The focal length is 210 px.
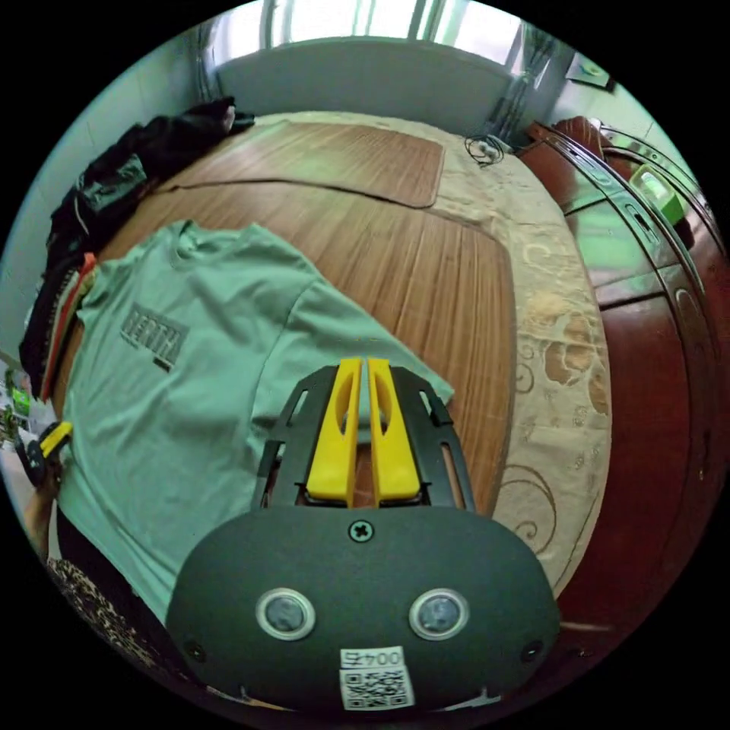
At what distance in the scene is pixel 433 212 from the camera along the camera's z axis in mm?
361

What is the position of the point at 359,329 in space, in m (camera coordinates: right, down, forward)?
(-0.011, -0.053, 0.267)

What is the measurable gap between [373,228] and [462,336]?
243mm

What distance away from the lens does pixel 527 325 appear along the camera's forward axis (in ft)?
0.965

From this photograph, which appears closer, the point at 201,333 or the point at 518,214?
the point at 201,333

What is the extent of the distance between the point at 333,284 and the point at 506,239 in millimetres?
402

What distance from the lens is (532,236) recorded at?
345 mm

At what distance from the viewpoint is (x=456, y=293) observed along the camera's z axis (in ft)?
0.998

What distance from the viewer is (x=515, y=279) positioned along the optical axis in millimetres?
326

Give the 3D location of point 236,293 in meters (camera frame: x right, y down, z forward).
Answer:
(-0.189, -0.112, 0.259)

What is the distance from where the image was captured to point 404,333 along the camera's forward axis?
27.7 centimetres

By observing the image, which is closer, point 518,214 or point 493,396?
point 493,396

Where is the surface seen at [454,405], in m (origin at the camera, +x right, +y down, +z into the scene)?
(0.110, 0.044, 0.253)

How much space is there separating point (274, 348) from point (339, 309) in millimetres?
97

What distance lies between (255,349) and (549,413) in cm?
41.8

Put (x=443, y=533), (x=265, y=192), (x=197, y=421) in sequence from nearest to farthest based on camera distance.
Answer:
(x=443, y=533) < (x=197, y=421) < (x=265, y=192)

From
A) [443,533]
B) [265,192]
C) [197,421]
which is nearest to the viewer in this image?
[443,533]

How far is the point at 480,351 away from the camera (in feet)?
0.915

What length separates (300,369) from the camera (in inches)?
9.59

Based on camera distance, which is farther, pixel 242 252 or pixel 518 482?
pixel 242 252

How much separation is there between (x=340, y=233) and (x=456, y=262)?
0.208 metres

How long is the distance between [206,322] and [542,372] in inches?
19.82

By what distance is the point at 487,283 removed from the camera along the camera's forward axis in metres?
0.318
